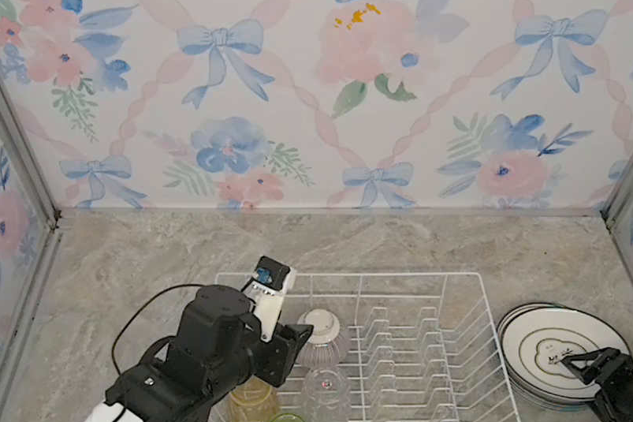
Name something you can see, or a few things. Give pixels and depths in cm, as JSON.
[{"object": "clear glass cup", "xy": [325, 390], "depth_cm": 85.4}]
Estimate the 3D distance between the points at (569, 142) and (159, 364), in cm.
92.2
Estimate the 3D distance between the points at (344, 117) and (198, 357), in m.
0.669
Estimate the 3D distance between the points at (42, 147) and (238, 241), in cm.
41.7
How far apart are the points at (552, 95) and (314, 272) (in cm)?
53.5
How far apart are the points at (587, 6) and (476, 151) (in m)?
0.306
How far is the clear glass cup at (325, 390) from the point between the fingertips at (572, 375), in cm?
39.8
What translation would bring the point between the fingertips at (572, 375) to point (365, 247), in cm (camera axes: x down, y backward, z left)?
-21.2, -25.1, 29.7
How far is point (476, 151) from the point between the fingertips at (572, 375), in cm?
46.7
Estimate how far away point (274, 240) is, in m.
1.187
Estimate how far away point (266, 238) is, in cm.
119.2
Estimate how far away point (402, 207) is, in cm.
126.2
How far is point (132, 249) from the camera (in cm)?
117.0
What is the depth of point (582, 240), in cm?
118.7
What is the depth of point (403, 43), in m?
0.984
